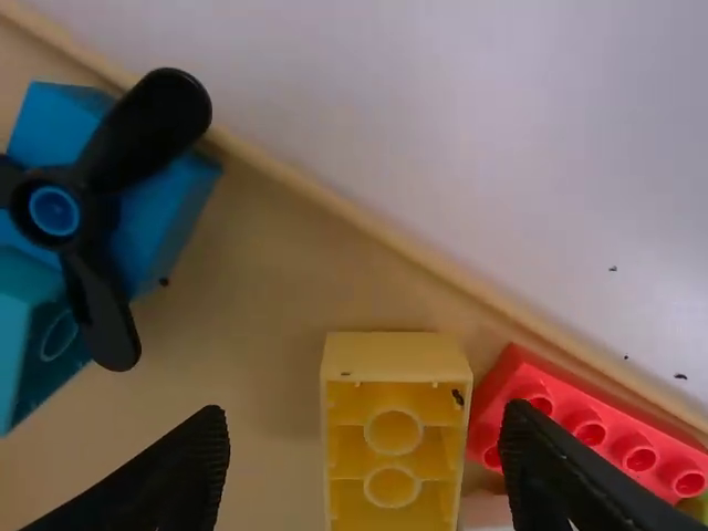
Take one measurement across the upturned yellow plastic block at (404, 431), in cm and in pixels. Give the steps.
Real size ≈ 3.1 cm
Edge pixels: (324, 431), (466, 431)
Size in pixels = 466 - 324 = 142 px
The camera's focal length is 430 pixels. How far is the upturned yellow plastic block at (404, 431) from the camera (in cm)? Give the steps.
Depth = focal length × real size / size in pixels = 430 × 3.1 / 142 = 9.4 cm
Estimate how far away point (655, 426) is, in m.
0.11
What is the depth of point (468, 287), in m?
0.11
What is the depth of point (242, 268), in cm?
10.9
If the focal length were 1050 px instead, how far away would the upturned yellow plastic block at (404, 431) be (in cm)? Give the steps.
Depth = focal length × real size / size in pixels = 1050 × 3.1 / 142 = 22.9 cm
